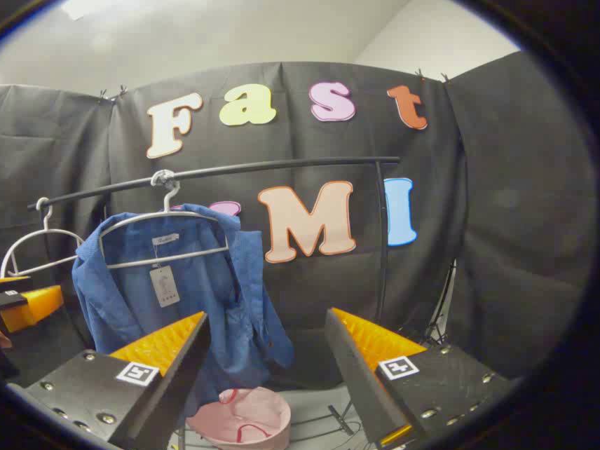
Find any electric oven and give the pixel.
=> not in view
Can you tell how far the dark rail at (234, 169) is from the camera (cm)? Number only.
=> 40.5
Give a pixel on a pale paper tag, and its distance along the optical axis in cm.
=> (165, 286), 35.1 cm
